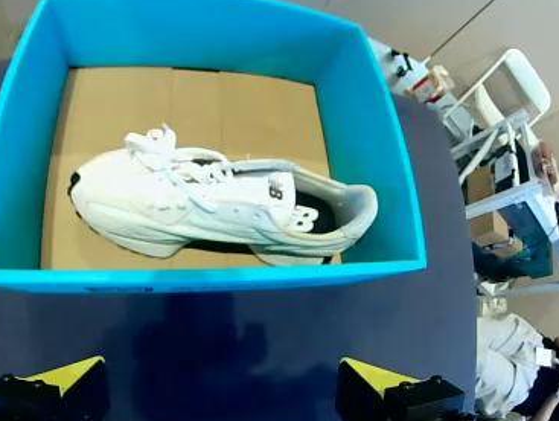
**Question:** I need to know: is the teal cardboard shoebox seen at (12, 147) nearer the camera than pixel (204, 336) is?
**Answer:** yes

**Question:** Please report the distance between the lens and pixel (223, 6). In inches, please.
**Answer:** 12 in

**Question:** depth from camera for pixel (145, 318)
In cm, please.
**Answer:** 30 cm

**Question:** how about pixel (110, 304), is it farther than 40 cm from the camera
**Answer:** no

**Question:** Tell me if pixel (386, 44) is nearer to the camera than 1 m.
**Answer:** no

